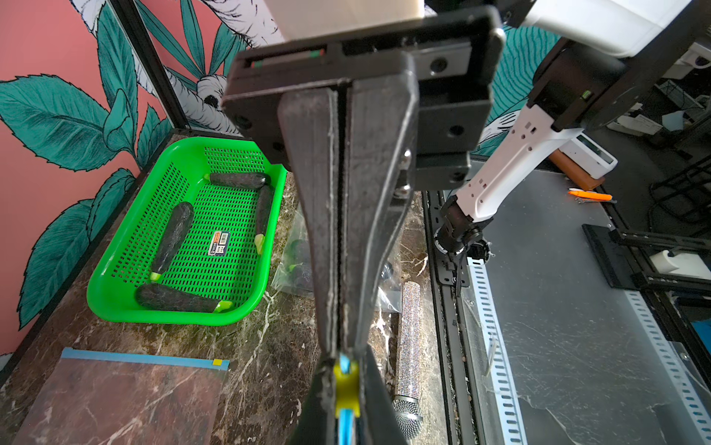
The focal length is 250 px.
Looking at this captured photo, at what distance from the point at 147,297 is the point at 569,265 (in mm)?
903

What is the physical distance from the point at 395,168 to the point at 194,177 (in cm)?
66.9

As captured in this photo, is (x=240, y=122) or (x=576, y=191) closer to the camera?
(x=240, y=122)

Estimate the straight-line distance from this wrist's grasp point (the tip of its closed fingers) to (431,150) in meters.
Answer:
0.087

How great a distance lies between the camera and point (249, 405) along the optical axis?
0.403 metres

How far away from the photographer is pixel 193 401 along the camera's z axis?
1.308ft

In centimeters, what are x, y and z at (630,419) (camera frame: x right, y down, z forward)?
(50.0, 33.9, 44.2)

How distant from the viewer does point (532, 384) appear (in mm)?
456

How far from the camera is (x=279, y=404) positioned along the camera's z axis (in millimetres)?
408

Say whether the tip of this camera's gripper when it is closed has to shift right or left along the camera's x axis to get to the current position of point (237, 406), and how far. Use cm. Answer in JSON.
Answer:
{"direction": "left", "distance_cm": 18.0}

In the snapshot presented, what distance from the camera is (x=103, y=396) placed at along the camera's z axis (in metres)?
0.391

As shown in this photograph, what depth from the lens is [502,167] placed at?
37.1 cm

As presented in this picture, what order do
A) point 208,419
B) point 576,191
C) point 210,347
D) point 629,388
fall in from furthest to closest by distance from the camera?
point 576,191 > point 629,388 > point 210,347 > point 208,419

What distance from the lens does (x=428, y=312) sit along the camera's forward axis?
1.674 feet

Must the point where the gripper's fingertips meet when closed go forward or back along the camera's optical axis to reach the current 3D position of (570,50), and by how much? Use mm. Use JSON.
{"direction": "forward", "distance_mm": 177}

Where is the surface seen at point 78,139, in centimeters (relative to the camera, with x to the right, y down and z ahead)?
(-55.0, -14.5, 50.5)

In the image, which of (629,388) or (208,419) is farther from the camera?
(629,388)

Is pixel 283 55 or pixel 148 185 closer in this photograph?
pixel 283 55

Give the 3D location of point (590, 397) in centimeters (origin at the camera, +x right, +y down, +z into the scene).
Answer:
(44.3, 31.1, 45.5)

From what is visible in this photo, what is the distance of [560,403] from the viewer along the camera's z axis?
444 mm

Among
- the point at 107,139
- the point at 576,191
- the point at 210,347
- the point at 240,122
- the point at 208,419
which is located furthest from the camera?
the point at 576,191

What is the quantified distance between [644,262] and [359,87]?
0.940m

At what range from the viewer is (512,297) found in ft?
1.782

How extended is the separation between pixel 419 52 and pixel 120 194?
0.791 metres

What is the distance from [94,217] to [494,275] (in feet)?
2.973

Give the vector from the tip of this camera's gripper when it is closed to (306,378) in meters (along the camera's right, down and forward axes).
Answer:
(-0.073, 0.213, 0.335)

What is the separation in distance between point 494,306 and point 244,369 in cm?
50.4
